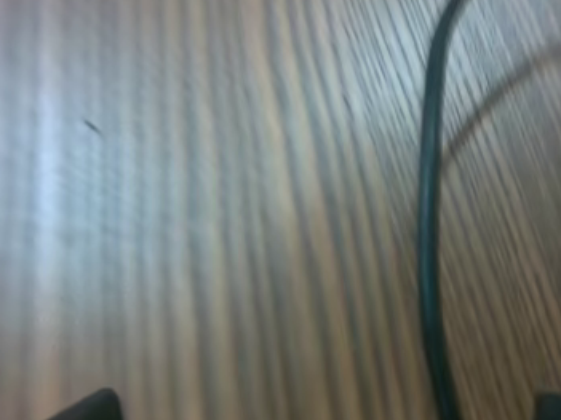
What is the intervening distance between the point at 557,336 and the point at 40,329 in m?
0.132

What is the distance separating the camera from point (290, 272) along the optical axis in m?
0.134

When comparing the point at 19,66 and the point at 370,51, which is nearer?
the point at 370,51

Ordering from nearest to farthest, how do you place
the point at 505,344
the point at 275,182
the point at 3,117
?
the point at 505,344, the point at 275,182, the point at 3,117

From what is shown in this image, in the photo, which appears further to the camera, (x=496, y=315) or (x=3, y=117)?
(x=3, y=117)

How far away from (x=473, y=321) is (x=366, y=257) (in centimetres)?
3.1

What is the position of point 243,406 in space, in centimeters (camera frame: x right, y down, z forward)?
(-0.9, 4.9, 12.8)

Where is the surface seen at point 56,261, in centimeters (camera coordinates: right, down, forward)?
(-6.0, 1.4, 14.8)

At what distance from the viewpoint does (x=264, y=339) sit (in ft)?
0.431

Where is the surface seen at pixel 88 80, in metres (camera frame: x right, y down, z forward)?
(-0.056, -0.038, 0.160)

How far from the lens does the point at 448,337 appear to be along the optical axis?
12.2 centimetres

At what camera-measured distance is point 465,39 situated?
0.461 ft

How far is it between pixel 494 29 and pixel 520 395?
0.097m

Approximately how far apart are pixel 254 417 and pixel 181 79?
9.6 cm

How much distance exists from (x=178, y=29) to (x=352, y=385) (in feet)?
0.371

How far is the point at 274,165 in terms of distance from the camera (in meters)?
0.143

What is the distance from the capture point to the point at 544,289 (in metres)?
0.121

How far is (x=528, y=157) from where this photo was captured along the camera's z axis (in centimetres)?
12.9

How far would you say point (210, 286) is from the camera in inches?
5.42

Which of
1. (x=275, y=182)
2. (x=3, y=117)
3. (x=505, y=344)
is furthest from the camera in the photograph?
(x=3, y=117)

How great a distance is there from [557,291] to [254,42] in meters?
0.107

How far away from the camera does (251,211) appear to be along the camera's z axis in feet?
0.462

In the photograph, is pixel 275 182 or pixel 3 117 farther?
pixel 3 117
